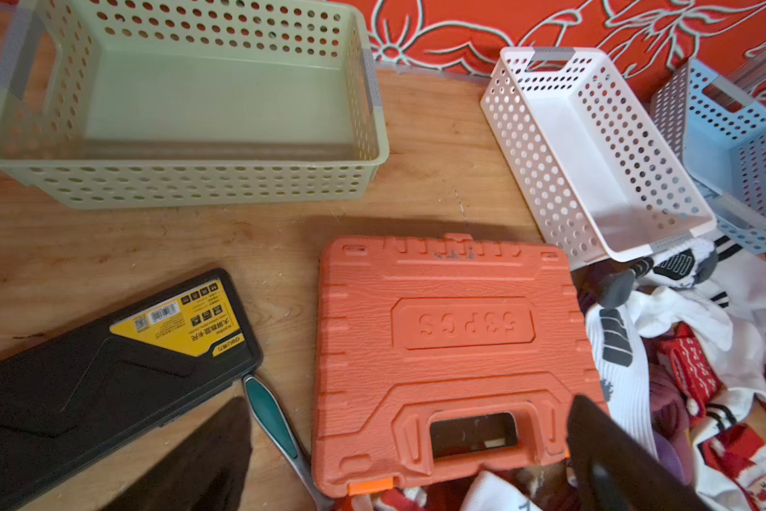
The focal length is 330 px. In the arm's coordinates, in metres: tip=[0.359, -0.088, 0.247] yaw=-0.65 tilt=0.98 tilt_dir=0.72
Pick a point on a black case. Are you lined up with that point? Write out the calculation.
Black case: at (46, 411)
Going straight down, the gripper lands at: (342, 409)
Offset right in the image ≈ -0.196 m
Offset up in the image ≈ -0.002 m
Image right, in the arm's axes = (cos(yaw), sin(yaw)) = (cos(-0.65), sin(-0.65)) = (0.796, -0.605)
Image up, in the arm's axes = (-sin(yaw), cos(yaw)) = (0.605, 0.796)
Move = offset right * image right + offset up * image up = -0.196 * (0.796, -0.605) + (-0.002) * (0.605, 0.796) = (-0.157, 0.117) m
New position = tip + move = (0.359, -0.088) + (-0.157, 0.117) = (0.202, 0.029) m
Distance to move = sqrt((-0.157)^2 + 0.117^2) = 0.196 m
Lined up (within 0.02 m)? 0.196 >= 0.02, so no
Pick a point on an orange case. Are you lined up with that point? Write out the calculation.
Orange case: at (451, 324)
Going straight down, the gripper lands at: (342, 409)
Offset right in the image ≈ 0.091 m
Offset up in the image ≈ 0.063 m
Image right, in the arm's axes = (cos(yaw), sin(yaw)) = (cos(-0.65), sin(-0.65)) = (0.796, -0.605)
Image up, in the arm's axes = (-sin(yaw), cos(yaw)) = (0.605, 0.796)
Move = offset right * image right + offset up * image up = 0.091 * (0.796, -0.605) + 0.063 * (0.605, 0.796) = (0.111, -0.005) m
New position = tip + move = (0.359, -0.088) + (0.111, -0.005) = (0.470, -0.093) m
Distance to move = sqrt(0.111^2 + (-0.005)^2) = 0.111 m
Lined up (within 0.02 m)? 0.111 >= 0.02, so no
